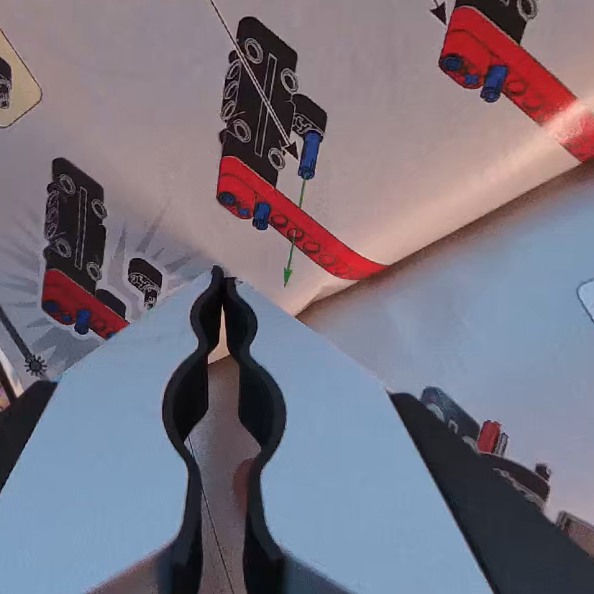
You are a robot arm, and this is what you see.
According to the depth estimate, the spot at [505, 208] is 0.151 m from the camera.
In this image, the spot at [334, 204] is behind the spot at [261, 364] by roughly 0.041 m.
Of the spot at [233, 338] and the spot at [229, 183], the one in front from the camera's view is the spot at [233, 338].
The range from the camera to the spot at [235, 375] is 0.156 m.
